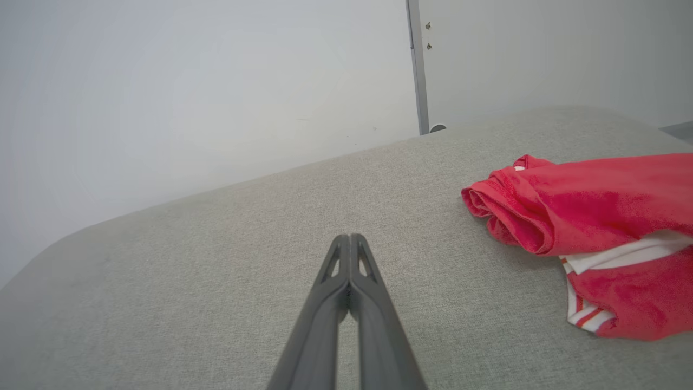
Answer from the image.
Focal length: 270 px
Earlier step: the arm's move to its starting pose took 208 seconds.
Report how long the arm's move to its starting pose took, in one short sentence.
The move to the starting pose took 208 seconds.

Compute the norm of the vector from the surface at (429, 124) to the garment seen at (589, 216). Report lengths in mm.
513

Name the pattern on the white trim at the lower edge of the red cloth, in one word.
Stripes

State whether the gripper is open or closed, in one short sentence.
The gripper is closed.

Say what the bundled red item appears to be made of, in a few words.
Soft woven or knitted fabric

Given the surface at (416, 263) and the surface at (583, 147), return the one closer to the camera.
surface at (416, 263)

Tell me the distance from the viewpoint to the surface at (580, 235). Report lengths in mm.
166

